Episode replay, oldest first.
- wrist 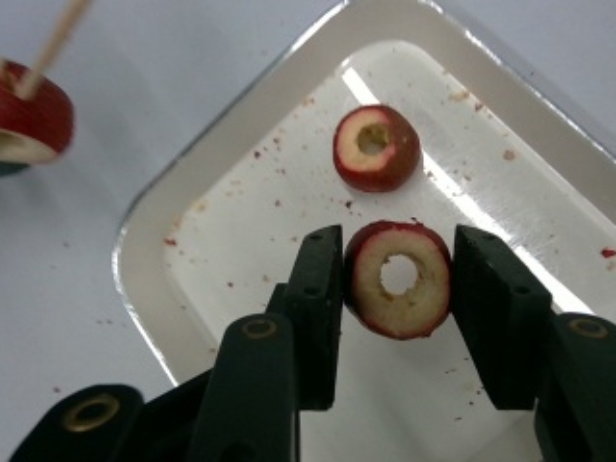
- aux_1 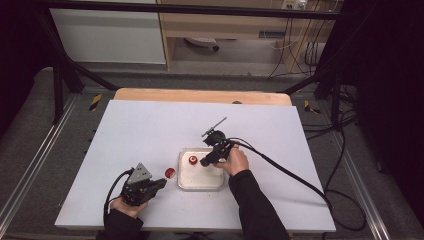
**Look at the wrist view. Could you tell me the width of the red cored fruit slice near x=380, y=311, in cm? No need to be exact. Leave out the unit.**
2

